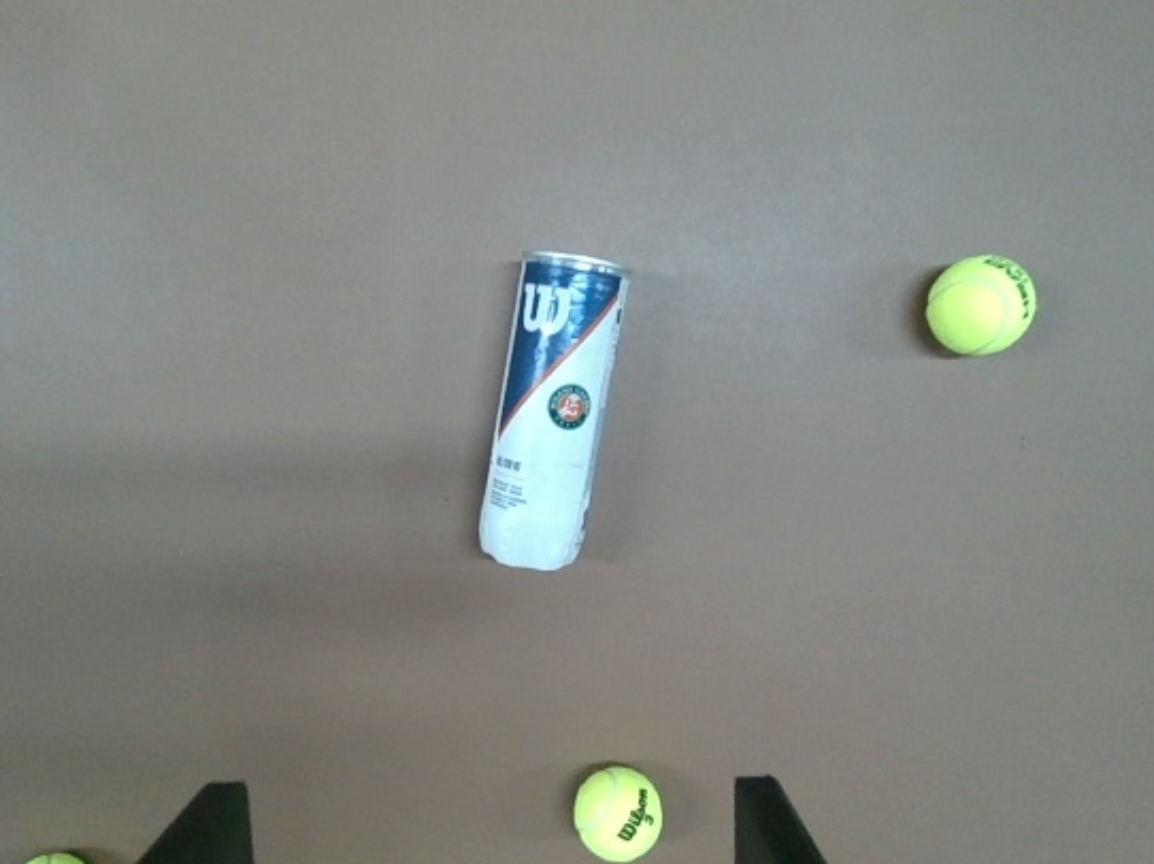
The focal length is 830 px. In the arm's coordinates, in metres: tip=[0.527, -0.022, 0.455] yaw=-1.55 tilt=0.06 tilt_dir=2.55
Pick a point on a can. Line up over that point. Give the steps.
Can: pixel (569, 305)
Where the gripper would land: (547, 481)
Offset right in the image: about 0.015 m
Offset up in the image: about 0.115 m
Image right, in the arm's axes = (cos(yaw), sin(yaw)) = (cos(-1.55), sin(-1.55)) = (0.021, -1.000)
Image up, in the arm's axes = (-sin(yaw), cos(yaw)) = (1.000, 0.021)
Move = offset right * image right + offset up * image up = 0.015 * (0.021, -1.000) + 0.115 * (1.000, 0.021) = (0.115, -0.013) m
Target = tip + move = (0.527, -0.022) + (0.115, -0.013) = (0.642, -0.035) m
Length of the move = sqrt(0.115^2 + (-0.013)^2) = 0.116 m
Lined up to begin with (within 0.02 m)? 0.116 >= 0.02, so no
